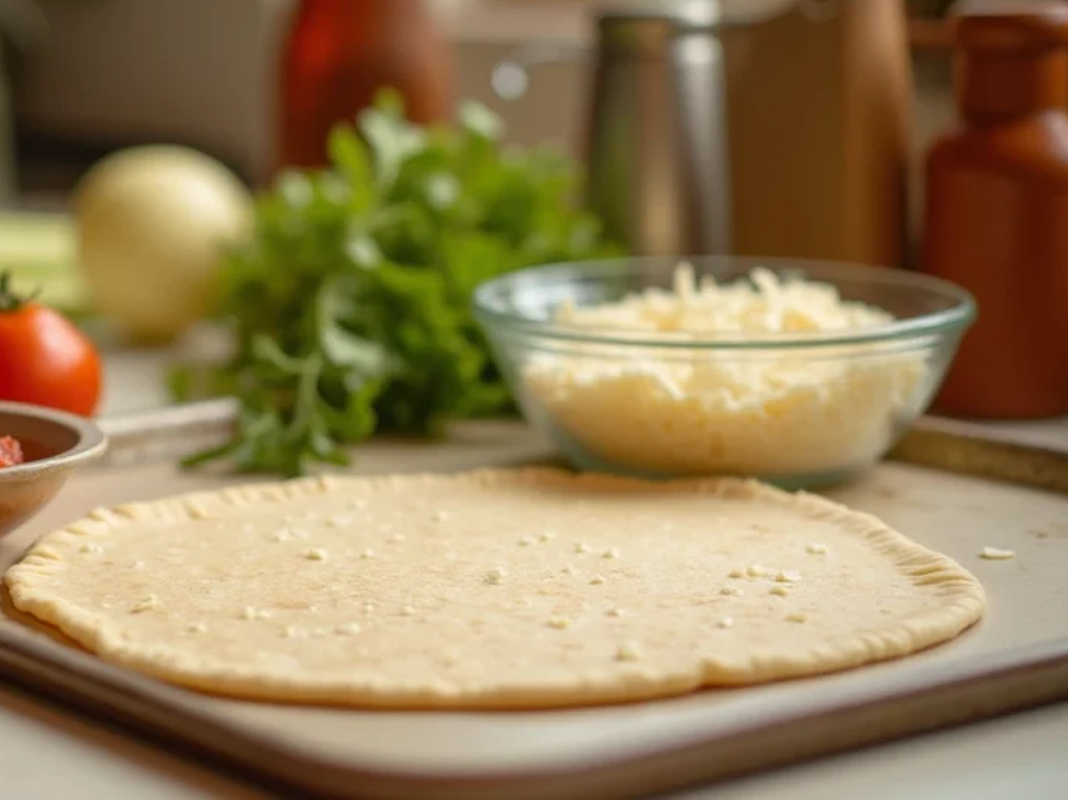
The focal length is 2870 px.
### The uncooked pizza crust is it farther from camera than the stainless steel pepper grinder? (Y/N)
N

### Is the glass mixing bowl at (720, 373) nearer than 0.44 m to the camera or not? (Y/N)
N

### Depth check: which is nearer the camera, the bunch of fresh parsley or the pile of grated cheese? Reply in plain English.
In this photo, of the bunch of fresh parsley and the pile of grated cheese, the one closer to the camera is the pile of grated cheese.

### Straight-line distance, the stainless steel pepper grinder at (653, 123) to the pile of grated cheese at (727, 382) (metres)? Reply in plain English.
The direct distance between the stainless steel pepper grinder at (653, 123) and the pile of grated cheese at (727, 382) works out to 0.233 m.

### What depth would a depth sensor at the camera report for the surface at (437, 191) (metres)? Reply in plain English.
The distance from the camera to the surface at (437, 191) comes out to 1.137 m.

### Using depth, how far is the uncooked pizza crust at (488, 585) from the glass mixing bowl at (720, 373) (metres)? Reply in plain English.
Taking depth into account, the uncooked pizza crust at (488, 585) and the glass mixing bowl at (720, 373) are 0.151 m apart.

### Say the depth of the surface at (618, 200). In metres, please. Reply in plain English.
From the lens, the surface at (618, 200) is about 1.180 m away.

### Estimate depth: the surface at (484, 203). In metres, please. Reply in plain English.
By my estimate, the surface at (484, 203) is 1.153 m from the camera.

